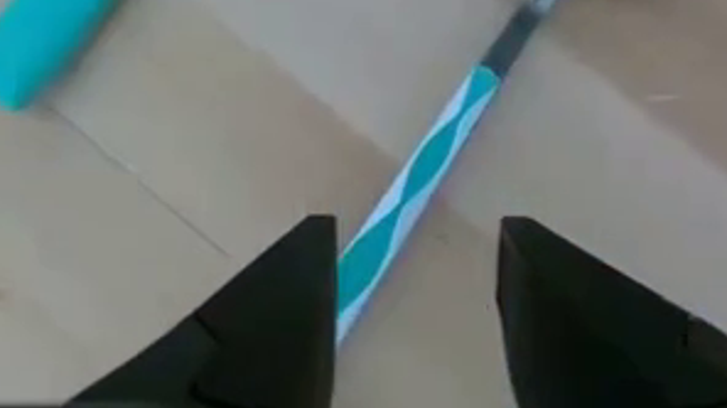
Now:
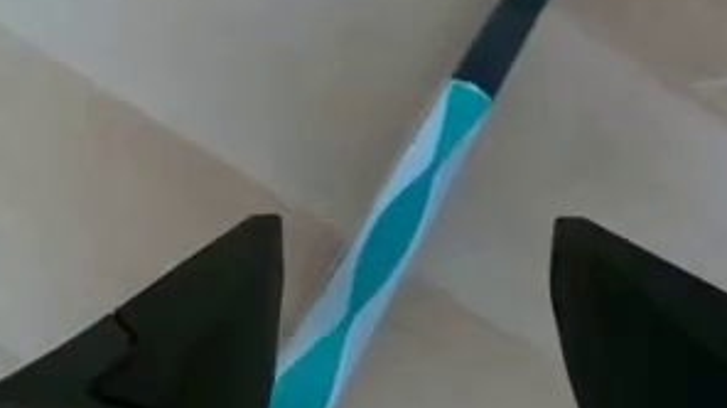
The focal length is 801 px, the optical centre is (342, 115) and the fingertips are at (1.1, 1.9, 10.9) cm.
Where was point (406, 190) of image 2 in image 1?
[442, 129]
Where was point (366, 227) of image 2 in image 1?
[417, 150]
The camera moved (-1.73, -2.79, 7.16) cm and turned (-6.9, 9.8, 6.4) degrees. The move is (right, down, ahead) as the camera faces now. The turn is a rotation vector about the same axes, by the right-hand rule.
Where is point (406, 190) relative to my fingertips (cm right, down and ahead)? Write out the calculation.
Match in image 1: (442, 129)
Lens distortion: small
Without the rotation = (442, 129) rotated by (6.9, -9.8, -6.4) degrees = (300, 29)
Shift in y = 29 - 190 = -161 px
Pixels from centre = 29 - 115 = -86 px
Depth = (focal length * move down - pixels from centre * move ahead) / shift = (801 * (-2.79) - (-86) * 7.16) / (-161) = (-2234.79 - (-615.76)) / (-161) = -1619.03 / (-161) = 10.1 cm
Right of the camera = (x - centre x) * depth / focal length = (406 - 342) * 10.1 / 801 = 0.8 cm
Down from the camera = (y - centre y) * depth / focal length = (190 - 115) * 10.1 / 801 = 0.9 cm
From the fingertips = (right, down, depth) - fingertips = (0.8, 0.9, 10.1) - (1.1, 1.9, 10.9) = (-0.3, -1.0, -0.8) cm
Is that point where the fingertips would close? maybe
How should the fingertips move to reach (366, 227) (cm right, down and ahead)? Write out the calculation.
Match in image 1: (417, 150)
Lens distortion: small
Without the rotation = (417, 150) rotated by (6.9, -9.8, -6.4) degrees = (278, 52)
Shift in y = 52 - 227 = -175 px
Pixels from centre = 52 - 115 = -63 px
Depth = (focal length * move down - pixels from centre * move ahead) / shift = (801 * (-2.79) - (-63) * 7.16) / (-175) = (-2234.79 - (-451.08)) / (-175) = -1783.71 / (-175) = 10.2 cm
Right of the camera = (x - centre x) * depth / focal length = (366 - 342) * 10.2 / 801 = 0.3 cm
Down from the camera = (y - centre y) * depth / focal length = (227 - 115) * 10.2 / 801 = 1.4 cm
From the fingertips = (right, down, depth) - fingertips = (0.3, 1.4, 10.2) - (1.1, 1.9, 10.9) = (-0.8, -0.5, -0.7) cm
Is that point where the fingertips would close? yes
